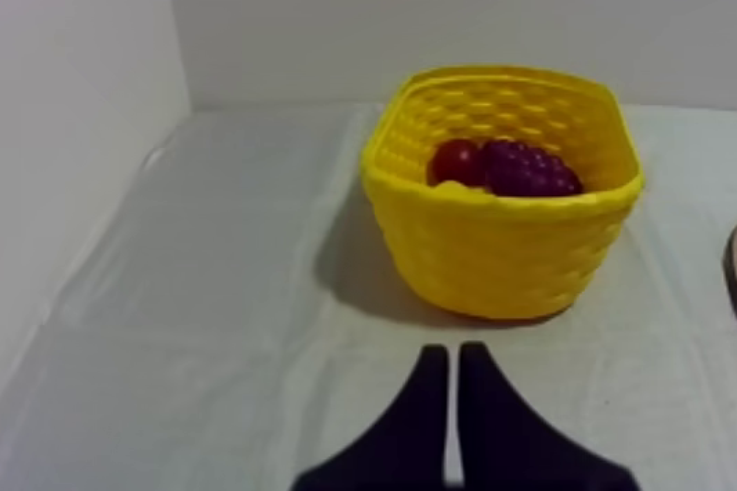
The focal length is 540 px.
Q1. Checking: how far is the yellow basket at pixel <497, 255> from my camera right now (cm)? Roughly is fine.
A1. approximately 33 cm

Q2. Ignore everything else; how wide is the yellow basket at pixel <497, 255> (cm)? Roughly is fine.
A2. approximately 17 cm

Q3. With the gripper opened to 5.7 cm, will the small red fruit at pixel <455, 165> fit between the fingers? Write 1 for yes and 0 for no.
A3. 1

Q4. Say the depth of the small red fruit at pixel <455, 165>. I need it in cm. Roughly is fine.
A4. approximately 48 cm

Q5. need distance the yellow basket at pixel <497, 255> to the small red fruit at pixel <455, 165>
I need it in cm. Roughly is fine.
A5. approximately 17 cm

